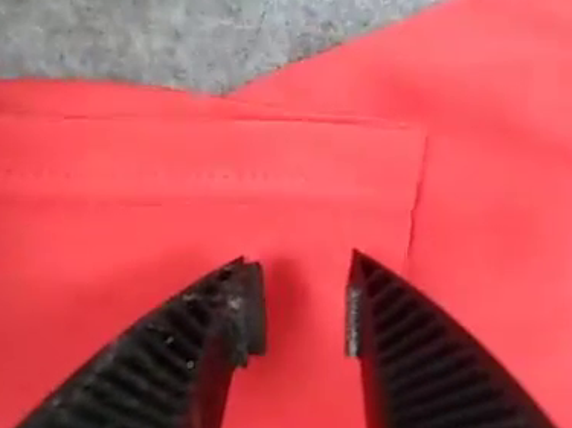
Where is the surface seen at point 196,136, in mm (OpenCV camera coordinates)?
(-19, -17, 149)

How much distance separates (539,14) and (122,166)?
9.4 cm

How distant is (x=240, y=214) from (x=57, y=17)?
2.18 inches

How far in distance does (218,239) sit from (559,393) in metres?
0.09

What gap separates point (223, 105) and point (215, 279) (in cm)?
4.0

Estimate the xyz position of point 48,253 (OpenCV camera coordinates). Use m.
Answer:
(-0.052, 0.009, 0.154)

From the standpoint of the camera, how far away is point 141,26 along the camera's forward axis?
13.8 centimetres

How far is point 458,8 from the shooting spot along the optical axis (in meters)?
0.14

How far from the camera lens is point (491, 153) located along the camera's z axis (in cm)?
15.6

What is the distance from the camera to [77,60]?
14.1 centimetres

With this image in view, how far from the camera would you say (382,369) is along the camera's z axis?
0.335 feet

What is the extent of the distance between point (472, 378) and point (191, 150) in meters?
0.08

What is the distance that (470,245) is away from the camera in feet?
0.54

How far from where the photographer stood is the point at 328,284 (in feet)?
0.52

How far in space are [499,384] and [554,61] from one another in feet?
0.26

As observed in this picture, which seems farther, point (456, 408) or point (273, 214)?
point (273, 214)

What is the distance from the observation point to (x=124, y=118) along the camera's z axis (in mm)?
147

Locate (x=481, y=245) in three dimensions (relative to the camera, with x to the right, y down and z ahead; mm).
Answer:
(47, 8, 166)

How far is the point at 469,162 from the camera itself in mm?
157

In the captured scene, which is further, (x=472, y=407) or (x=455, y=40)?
(x=455, y=40)
